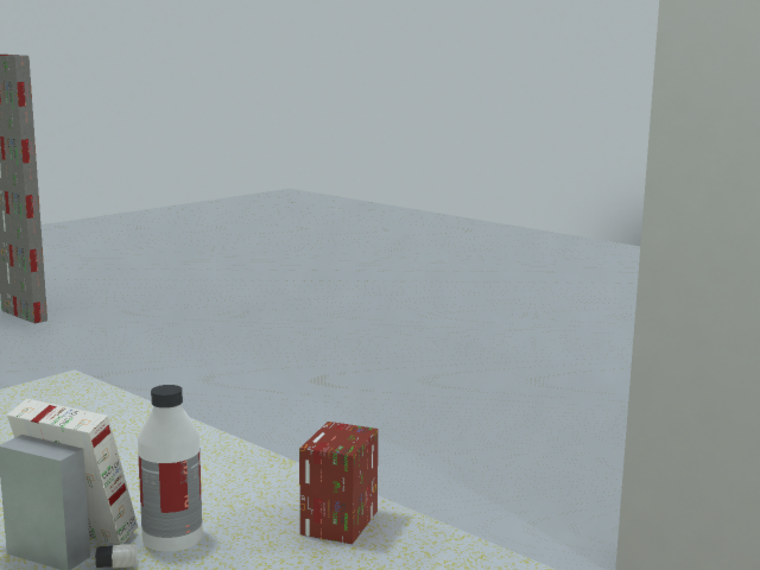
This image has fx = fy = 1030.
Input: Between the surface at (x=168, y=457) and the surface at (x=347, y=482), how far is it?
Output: 17.6 centimetres
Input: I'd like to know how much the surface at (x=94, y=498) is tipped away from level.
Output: 75 deg
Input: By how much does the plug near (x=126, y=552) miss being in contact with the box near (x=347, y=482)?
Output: 16.2 centimetres
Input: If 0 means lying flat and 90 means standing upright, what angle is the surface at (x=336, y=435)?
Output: 0 deg
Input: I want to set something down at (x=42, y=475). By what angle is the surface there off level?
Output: 90 deg
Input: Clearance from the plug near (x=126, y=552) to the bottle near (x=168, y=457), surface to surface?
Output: 2.1 centimetres
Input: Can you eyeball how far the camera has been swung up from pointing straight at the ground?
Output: 76 deg
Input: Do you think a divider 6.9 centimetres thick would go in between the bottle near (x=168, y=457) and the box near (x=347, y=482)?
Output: yep
